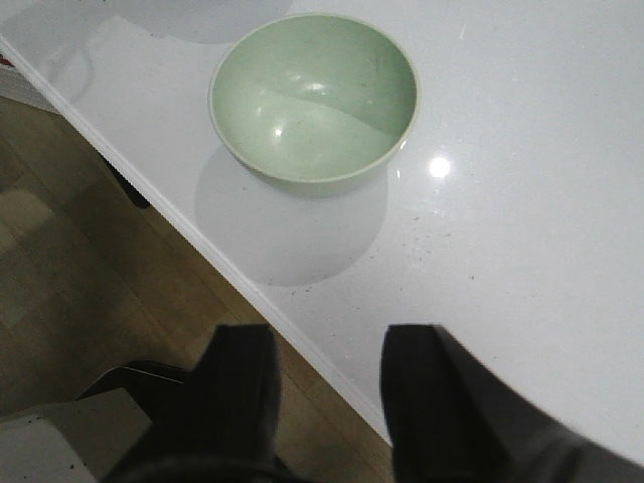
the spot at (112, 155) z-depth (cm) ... 37.3
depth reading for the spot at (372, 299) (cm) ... 32.0
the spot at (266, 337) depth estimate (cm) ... 10.4
